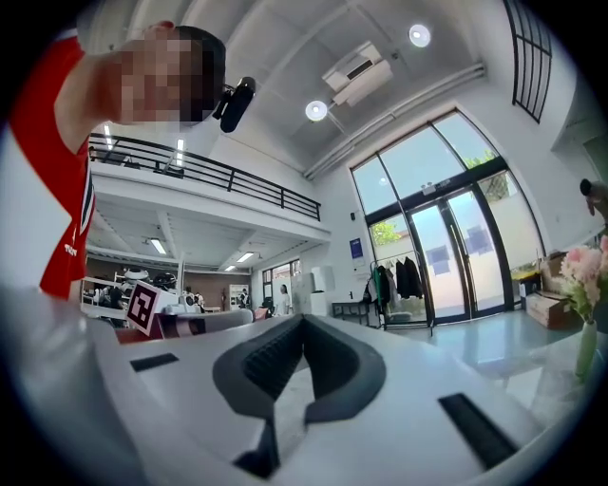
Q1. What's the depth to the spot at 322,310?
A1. 326.7 cm.

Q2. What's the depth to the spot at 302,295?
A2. 391.4 cm.

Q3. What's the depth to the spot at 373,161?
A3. 353.3 cm.

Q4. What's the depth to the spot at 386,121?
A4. 267.8 cm.

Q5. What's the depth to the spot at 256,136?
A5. 355.7 cm.

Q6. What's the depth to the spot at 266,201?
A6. 323.0 cm.

